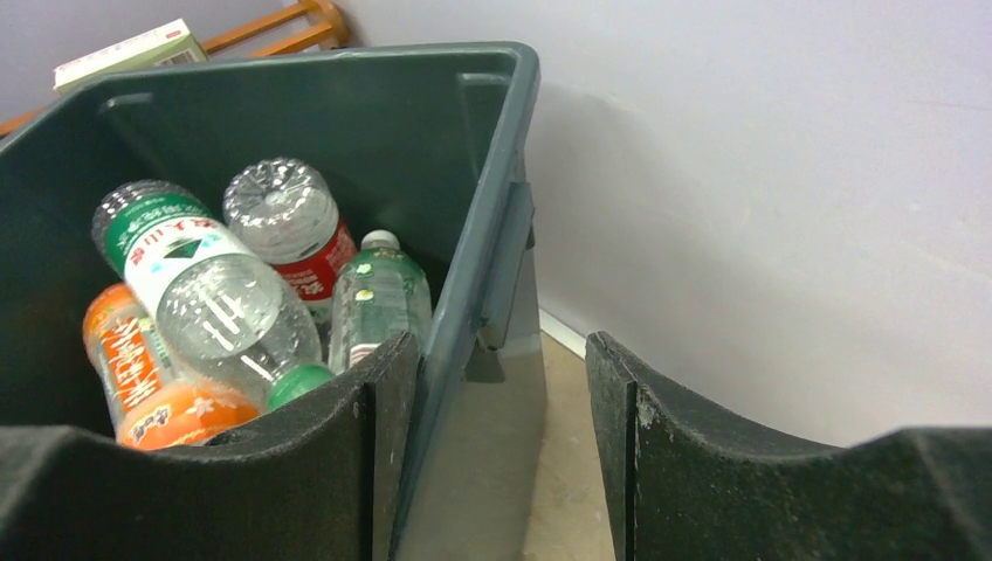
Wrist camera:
nearer to end effector the green bottle cap seen at (308, 374) vs the orange bottle seen at (173, 408) - the green bottle cap
